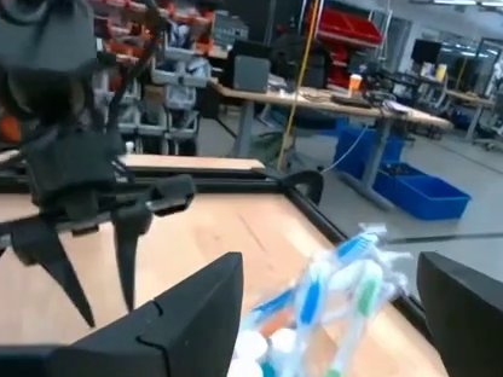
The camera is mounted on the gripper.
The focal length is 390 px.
how far to the teal white-capped tube located at (246, 375) from the fingertips
Reply in plain English.
My estimate: 6.1 inches.
In this wrist-cam shot, is the blue-bristled toothbrush located at (369, 295) on the left or the right side of the fingers? Reply in plain English.
It's right for the blue-bristled toothbrush located at (369, 295).
How far forward must the end effector still travel before its fingertips come level with the blue-bristled toothbrush located at (369, 295)? Reply in plain English.
Around 3.5 inches to go.
vertical gripper-frame offset to the blue-bristled toothbrush located at (369, 295)? Reply in plain English.
Estimate: 2.8 inches down.
